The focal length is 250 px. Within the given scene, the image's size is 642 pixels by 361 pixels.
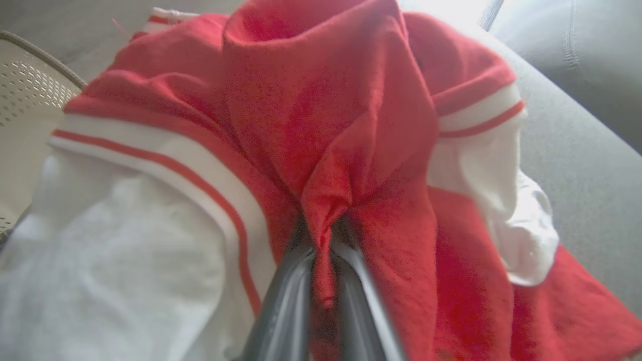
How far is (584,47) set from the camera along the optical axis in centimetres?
32.8

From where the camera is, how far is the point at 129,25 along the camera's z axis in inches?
22.05

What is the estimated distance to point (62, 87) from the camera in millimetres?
358

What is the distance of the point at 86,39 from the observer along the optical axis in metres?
0.522

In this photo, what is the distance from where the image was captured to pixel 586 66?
326mm

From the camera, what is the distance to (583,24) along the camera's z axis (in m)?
0.346

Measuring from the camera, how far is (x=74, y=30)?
522 mm
